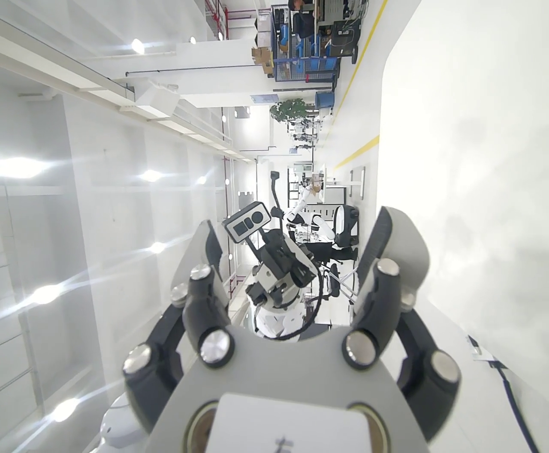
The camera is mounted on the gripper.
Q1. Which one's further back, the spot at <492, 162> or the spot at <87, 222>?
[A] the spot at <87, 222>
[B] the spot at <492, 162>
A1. A

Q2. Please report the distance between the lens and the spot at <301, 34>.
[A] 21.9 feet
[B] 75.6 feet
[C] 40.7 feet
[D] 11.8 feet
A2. D

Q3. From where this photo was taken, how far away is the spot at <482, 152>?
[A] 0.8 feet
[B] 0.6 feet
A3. A

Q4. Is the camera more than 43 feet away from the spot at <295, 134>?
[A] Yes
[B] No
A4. B

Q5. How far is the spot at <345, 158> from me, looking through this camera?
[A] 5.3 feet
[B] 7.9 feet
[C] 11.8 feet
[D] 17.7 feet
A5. C

